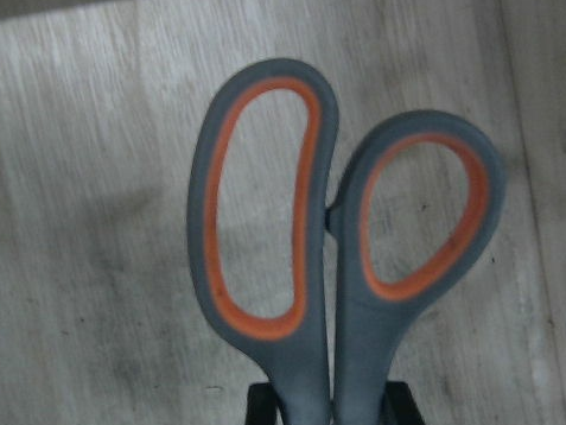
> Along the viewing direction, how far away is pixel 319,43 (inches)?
Roughly 7.7 in.
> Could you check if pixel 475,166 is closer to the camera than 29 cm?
yep
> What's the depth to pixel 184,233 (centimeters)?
Close to 19.3 cm.
